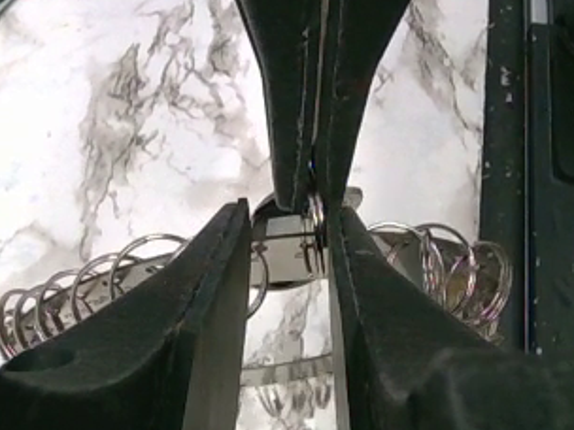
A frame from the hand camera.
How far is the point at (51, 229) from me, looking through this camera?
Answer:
15.1 inches
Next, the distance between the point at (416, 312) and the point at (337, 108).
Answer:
2.0 inches
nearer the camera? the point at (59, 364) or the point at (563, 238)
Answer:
The point at (59, 364)
